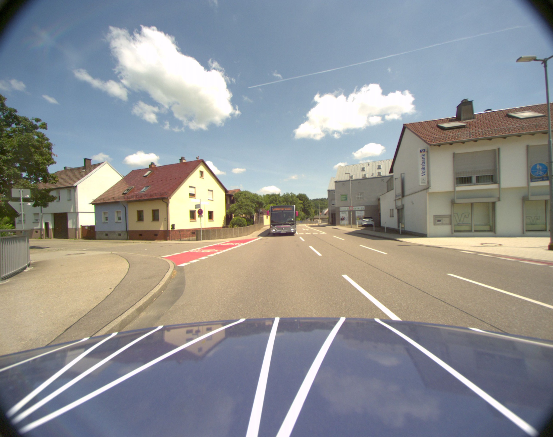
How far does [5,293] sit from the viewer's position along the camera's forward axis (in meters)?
4.52

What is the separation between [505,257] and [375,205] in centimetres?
2782

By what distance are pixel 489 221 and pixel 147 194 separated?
1134 inches

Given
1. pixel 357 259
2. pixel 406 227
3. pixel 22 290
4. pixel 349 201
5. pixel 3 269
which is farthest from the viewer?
pixel 349 201

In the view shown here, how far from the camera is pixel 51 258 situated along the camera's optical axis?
9.79m

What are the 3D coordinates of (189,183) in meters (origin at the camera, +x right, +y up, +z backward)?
(-9.85, 4.15, -21.68)

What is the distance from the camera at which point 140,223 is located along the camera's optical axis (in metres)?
20.9

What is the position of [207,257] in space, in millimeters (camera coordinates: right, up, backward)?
(-3365, -1783, -9353)

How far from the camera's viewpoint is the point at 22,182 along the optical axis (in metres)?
12.2

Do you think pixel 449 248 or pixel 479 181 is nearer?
pixel 449 248

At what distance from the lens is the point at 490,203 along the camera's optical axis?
11.8 m

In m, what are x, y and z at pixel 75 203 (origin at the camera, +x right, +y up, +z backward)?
(-25.91, 2.14, -24.87)

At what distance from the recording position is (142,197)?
803 inches

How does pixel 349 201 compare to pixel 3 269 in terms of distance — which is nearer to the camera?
pixel 3 269

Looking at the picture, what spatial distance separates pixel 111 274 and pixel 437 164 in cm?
1761

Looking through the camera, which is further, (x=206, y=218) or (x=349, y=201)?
(x=349, y=201)

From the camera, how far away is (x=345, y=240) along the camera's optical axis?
48.0 ft

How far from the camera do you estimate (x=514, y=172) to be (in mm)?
11446

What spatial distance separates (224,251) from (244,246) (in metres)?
2.11

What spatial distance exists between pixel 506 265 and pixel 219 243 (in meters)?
15.3

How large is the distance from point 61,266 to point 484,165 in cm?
2211

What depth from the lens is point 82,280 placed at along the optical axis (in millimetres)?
5441

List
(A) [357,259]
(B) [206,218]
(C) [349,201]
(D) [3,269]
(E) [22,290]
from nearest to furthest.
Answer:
(E) [22,290], (D) [3,269], (A) [357,259], (B) [206,218], (C) [349,201]
